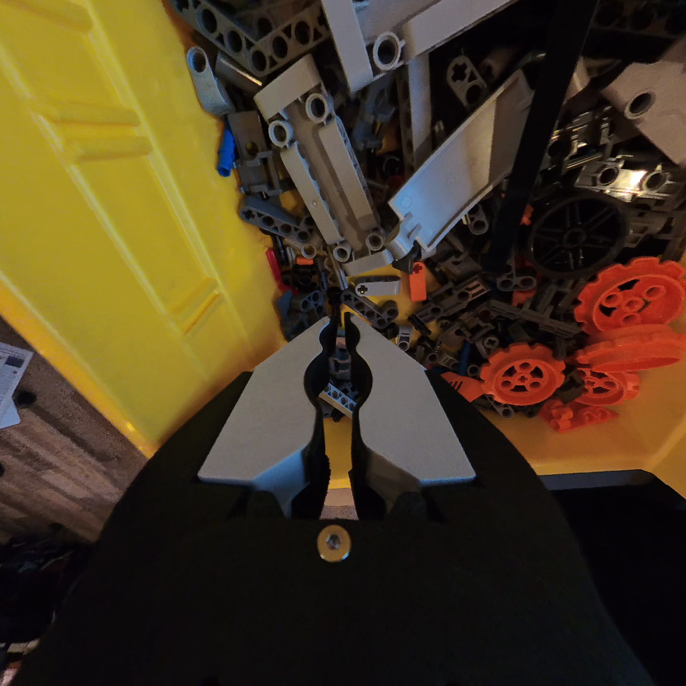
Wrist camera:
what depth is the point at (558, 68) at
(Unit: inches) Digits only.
2.9
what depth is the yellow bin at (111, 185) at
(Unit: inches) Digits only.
2.6
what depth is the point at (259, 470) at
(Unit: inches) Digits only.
2.6
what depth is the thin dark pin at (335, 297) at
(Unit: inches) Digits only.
6.0
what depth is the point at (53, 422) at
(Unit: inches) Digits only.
54.0
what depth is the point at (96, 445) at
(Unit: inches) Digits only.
58.3
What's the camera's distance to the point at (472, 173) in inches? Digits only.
4.0
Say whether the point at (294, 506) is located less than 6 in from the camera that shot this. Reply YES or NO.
YES
